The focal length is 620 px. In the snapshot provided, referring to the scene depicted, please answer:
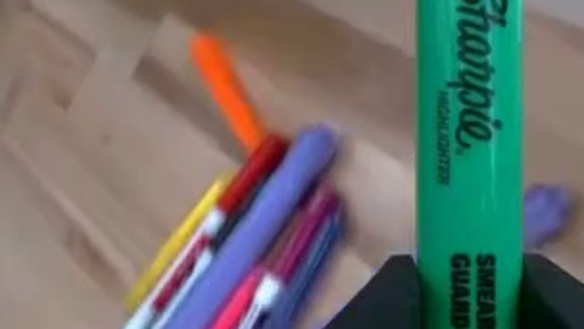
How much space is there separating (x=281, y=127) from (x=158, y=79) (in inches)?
4.06

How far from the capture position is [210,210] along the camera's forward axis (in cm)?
31.4

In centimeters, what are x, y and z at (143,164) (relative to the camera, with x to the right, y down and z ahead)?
(-8.0, 0.0, 36.9)

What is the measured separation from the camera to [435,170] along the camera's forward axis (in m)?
0.097

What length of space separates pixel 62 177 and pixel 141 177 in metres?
0.072

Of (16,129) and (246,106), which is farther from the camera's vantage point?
(16,129)

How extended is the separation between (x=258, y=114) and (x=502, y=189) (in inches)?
9.31

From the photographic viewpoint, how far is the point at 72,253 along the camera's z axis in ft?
1.266

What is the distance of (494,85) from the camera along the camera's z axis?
94mm

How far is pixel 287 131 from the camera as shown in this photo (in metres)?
0.309

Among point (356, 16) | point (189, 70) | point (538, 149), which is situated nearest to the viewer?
point (538, 149)

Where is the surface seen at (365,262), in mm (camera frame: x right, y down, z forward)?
(32, 41, 262)

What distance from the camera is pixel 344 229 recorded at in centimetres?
27.3

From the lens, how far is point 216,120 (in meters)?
0.341

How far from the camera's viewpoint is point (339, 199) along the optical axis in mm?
278

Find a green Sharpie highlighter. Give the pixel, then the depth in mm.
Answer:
(471,116), 95 mm

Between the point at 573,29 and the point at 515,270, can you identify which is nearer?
the point at 515,270
